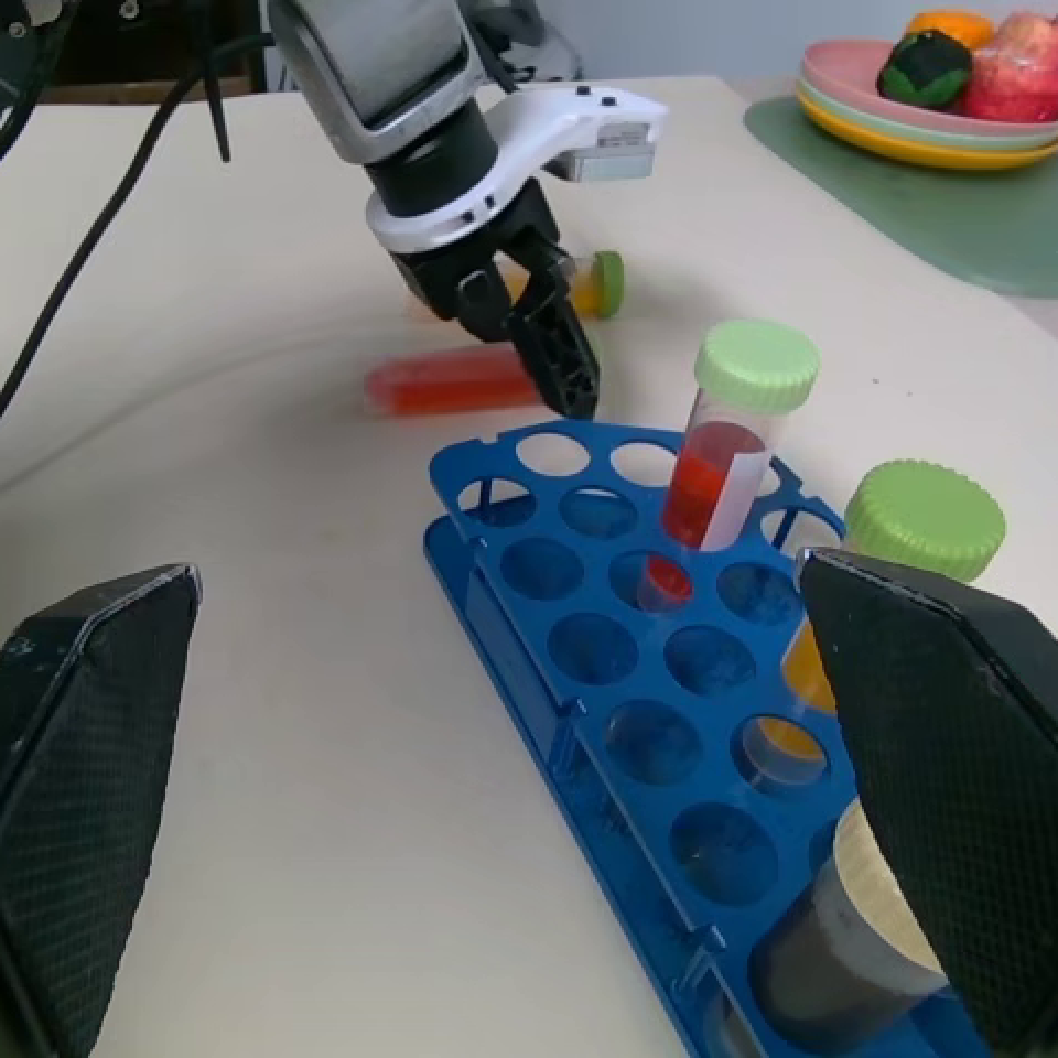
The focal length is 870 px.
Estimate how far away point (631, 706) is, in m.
0.253
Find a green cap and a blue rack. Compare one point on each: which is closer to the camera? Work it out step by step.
Green cap: at (922, 516), depth: about 20.6 cm
Blue rack: at (633, 704), depth: about 25.3 cm
Compare the depths: 20.6 < 25.3
Closer to the camera: green cap
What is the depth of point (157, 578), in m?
0.090
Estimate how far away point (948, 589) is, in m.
0.078
